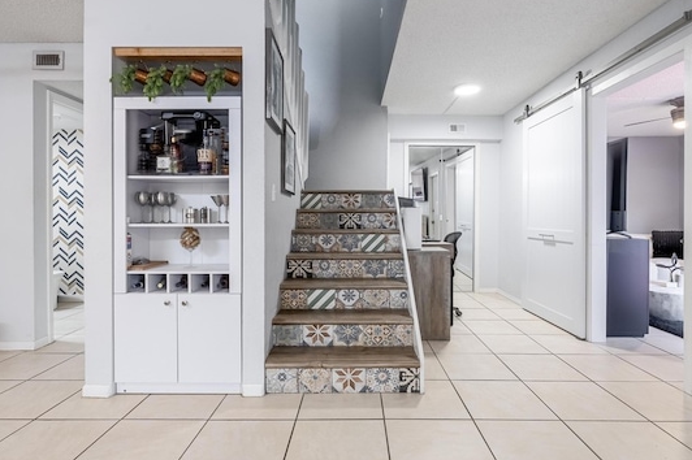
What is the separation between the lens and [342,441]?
1907mm

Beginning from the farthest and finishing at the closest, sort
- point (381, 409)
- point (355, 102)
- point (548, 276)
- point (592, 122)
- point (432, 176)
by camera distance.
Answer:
point (432, 176) → point (355, 102) → point (548, 276) → point (592, 122) → point (381, 409)

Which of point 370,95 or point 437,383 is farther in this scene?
point 370,95

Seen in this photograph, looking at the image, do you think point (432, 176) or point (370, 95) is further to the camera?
point (432, 176)

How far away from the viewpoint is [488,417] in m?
2.13

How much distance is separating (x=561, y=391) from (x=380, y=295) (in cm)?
128

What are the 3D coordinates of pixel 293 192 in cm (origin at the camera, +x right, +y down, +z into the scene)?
(-48, -34, 360)

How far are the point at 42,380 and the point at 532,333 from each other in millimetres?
3839

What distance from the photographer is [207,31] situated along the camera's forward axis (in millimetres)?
2357

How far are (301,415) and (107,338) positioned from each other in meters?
1.26

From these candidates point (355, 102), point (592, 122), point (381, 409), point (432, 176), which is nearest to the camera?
point (381, 409)

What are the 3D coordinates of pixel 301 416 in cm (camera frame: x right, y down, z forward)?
(-24, 98, 214)

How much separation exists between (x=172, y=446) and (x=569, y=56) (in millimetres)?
4002

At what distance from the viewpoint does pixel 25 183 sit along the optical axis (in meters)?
3.27

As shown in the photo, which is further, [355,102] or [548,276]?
[355,102]

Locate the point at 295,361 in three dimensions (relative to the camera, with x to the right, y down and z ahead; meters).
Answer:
(-0.30, 0.80, 2.44)

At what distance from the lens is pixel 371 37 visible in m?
5.21

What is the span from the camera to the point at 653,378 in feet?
8.75

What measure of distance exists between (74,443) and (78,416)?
0.99 feet

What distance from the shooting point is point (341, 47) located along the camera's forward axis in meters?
5.22

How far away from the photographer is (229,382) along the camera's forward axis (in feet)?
7.92

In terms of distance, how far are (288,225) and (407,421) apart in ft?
6.11

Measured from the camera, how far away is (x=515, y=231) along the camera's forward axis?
4872mm
